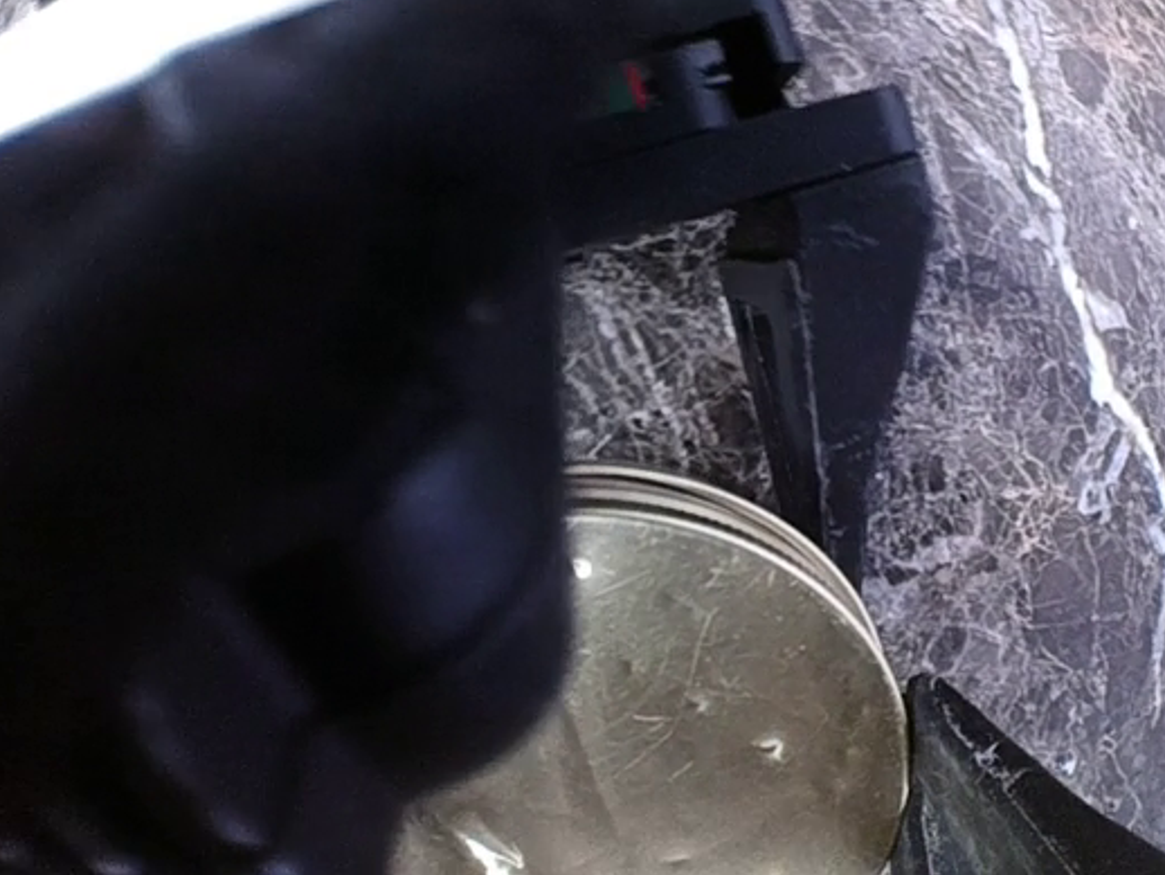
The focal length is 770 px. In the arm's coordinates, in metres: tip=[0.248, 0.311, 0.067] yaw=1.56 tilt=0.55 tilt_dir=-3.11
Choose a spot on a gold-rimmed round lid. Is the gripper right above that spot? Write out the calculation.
Gold-rimmed round lid: at (723, 741)
Spot straight below the gripper: (591, 730)
Error right in the picture ≈ 0.016 m
Error up in the picture ≈ 0.003 m
Picture right, in the arm's axes = (cos(yaw), sin(yaw)) = (cos(1.56), sin(1.56)) = (0.011, 1.000)
Picture up, in the arm's axes = (-sin(yaw), cos(yaw)) = (-1.000, 0.011)
Move = error right × picture right + error up × picture up = 0.016 × (0.011, 1.000) + 0.003 × (-1.000, 0.011) = (-0.003, 0.016) m
Goal = tip + move = (0.248, 0.311) + (-0.003, 0.016) = (0.245, 0.327) m
Distance to move = √((-0.003)² + 0.016²) = 0.016 m
Lined up (within 0.02 m)? 0.016 < 0.02, so yes
